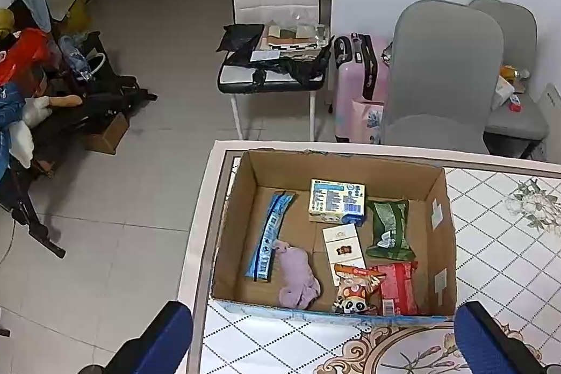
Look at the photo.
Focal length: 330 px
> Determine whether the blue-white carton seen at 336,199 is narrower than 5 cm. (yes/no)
no
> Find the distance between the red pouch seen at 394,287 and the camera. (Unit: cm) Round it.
50 cm
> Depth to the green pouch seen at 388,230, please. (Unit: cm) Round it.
54 cm
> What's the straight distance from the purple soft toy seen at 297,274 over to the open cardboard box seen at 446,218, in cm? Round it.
25 cm
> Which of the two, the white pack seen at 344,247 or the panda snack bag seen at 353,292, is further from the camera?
the white pack
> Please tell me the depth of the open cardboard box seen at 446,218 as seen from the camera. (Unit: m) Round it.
0.50 m
